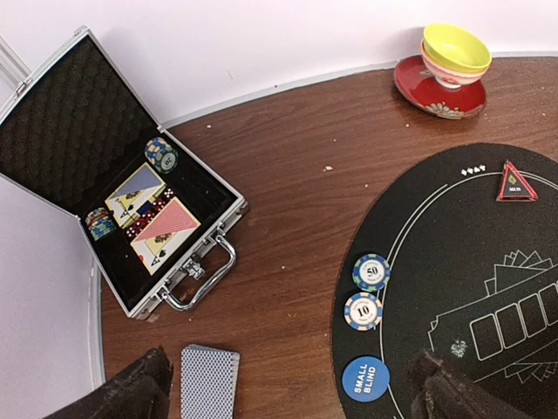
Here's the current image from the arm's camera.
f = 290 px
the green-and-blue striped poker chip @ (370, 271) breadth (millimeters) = 40
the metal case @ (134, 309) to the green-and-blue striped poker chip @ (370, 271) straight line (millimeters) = 277
